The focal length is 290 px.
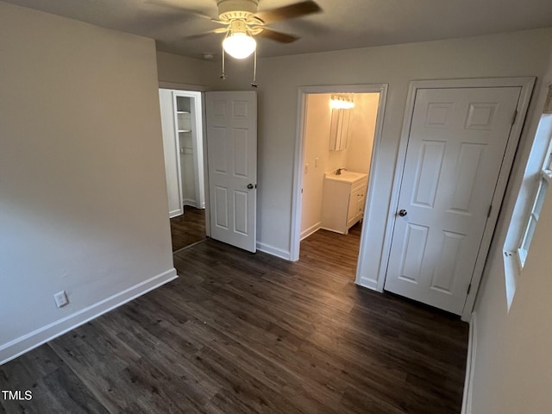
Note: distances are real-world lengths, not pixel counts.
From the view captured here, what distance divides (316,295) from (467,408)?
4.79 feet

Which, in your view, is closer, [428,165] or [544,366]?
[544,366]

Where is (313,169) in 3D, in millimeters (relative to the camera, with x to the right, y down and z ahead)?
(537, -537, 4090)

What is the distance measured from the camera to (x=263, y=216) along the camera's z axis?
369 cm

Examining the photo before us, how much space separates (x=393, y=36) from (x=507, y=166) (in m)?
1.30

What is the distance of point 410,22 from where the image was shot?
73.2 inches

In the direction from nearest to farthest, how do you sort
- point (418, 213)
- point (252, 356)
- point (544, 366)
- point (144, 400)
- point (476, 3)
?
1. point (544, 366)
2. point (476, 3)
3. point (144, 400)
4. point (252, 356)
5. point (418, 213)

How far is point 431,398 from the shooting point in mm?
1866

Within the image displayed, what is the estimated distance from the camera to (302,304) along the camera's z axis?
2.78 m

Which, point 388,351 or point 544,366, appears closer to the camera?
point 544,366

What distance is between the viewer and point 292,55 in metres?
2.94

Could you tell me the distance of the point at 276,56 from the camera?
3.03 m

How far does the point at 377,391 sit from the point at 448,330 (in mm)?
1003

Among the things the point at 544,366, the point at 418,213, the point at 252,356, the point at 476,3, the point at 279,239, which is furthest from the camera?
the point at 279,239

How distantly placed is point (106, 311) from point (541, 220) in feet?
10.1

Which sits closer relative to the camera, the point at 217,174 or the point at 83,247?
the point at 83,247

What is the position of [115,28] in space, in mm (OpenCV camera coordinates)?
(-1221, -1359, 2170)

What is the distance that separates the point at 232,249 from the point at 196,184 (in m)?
2.01

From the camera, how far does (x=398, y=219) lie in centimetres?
272

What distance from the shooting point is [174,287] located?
9.75 ft

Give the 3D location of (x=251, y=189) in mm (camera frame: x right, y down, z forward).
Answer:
(-300, -216, 3490)

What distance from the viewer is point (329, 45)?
2.49 m

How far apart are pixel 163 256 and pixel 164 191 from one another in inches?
27.3
